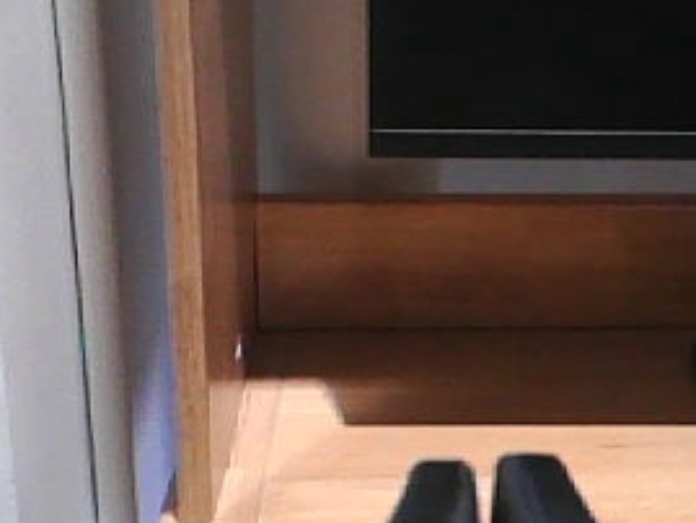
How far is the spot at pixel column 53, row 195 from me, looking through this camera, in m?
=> approximately 0.610 m
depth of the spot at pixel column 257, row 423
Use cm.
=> approximately 65.4 cm
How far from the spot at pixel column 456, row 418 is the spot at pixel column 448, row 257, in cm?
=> approximately 13.7 cm
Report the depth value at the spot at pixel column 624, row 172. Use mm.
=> approximately 763 mm
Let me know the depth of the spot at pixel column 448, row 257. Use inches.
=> approximately 30.2 in
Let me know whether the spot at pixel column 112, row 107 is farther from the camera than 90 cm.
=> no
